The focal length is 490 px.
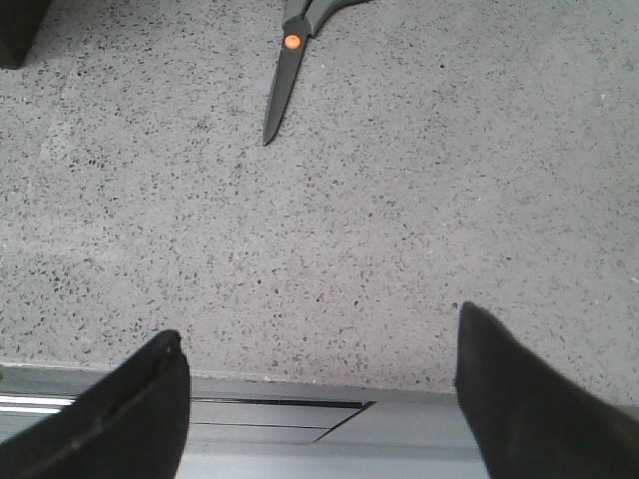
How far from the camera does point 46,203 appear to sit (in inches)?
10.22

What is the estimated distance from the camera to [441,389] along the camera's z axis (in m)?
0.24

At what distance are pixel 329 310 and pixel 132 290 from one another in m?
0.10

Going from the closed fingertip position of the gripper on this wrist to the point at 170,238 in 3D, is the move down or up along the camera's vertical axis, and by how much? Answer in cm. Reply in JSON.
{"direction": "up", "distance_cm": 2.7}

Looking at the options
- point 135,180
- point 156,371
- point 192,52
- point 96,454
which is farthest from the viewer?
point 192,52

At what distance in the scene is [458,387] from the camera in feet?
0.39

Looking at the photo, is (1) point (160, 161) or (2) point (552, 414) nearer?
(2) point (552, 414)

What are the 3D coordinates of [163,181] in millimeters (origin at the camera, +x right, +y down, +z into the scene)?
(-85, -26, 273)

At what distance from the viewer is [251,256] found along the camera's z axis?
25.9cm

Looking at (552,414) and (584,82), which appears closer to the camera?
(552,414)

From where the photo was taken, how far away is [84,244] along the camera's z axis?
0.25 metres

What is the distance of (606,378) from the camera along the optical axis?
25.0cm

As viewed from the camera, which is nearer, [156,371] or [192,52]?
[156,371]

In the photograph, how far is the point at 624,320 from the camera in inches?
10.49

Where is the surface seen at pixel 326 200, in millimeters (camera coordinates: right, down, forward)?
(6, -16, 280)

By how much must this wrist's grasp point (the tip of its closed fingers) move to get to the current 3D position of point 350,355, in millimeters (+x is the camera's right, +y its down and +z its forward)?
(14, 31, 125)

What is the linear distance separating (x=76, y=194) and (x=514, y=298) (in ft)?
0.79

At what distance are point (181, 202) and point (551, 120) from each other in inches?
9.56

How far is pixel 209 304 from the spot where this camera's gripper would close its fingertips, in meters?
0.14

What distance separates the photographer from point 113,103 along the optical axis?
0.29 meters

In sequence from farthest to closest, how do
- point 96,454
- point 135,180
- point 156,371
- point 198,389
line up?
point 135,180 > point 198,389 > point 156,371 > point 96,454

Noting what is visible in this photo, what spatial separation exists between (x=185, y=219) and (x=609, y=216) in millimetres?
248

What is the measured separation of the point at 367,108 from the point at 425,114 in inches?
1.49

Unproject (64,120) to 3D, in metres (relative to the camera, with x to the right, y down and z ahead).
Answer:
(-0.144, -0.062, 0.283)

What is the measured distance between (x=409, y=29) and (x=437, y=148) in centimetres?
10.3

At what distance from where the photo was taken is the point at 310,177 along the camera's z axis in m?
0.29

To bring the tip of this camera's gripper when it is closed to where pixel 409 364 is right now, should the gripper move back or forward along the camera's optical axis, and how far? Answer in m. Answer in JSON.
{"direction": "forward", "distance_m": 0.126}
